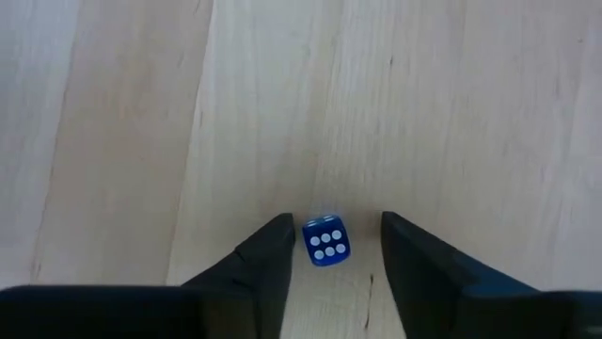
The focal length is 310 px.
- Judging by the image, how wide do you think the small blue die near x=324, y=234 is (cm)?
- about 1.3 cm
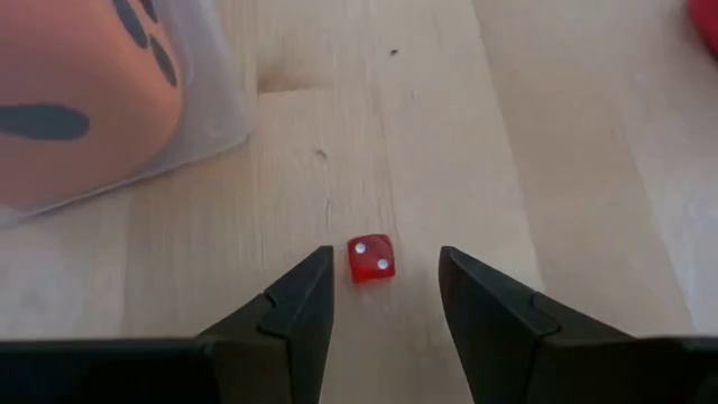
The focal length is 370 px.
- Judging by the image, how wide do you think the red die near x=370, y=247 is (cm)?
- about 1.4 cm
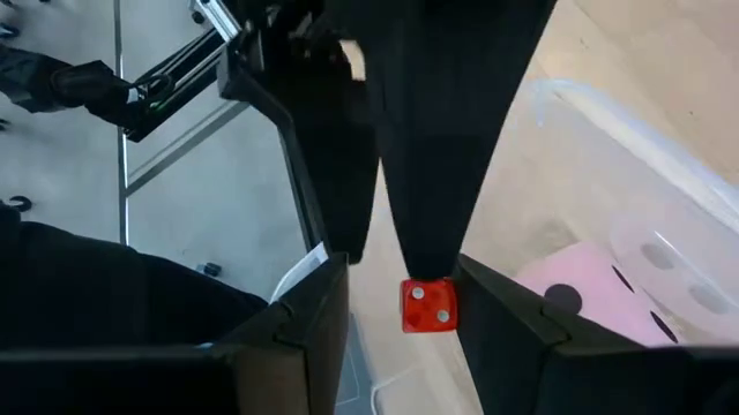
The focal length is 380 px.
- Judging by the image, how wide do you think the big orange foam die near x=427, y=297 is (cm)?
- about 1.4 cm
